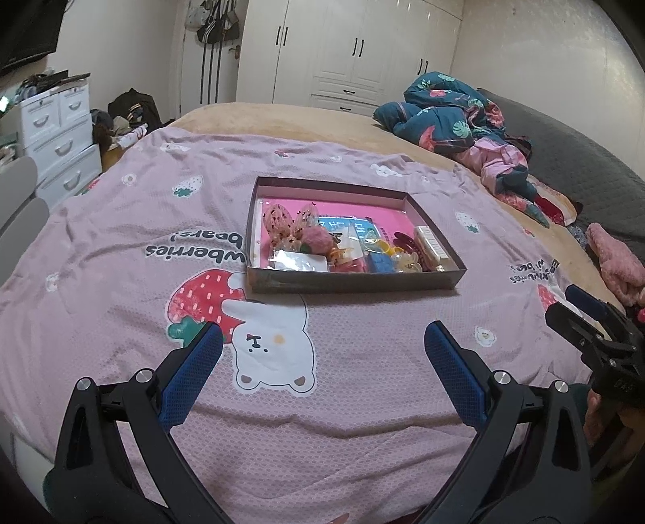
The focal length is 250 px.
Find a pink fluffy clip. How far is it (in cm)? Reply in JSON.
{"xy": [318, 239], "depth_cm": 29.7}
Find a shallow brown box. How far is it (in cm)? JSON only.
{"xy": [354, 281], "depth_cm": 28.1}
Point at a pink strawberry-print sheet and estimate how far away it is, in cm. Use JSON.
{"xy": [121, 242], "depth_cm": 26.7}
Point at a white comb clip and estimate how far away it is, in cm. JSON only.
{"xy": [433, 243], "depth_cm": 35.2}
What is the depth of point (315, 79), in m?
2.10
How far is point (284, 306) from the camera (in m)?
0.26
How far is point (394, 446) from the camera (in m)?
0.16
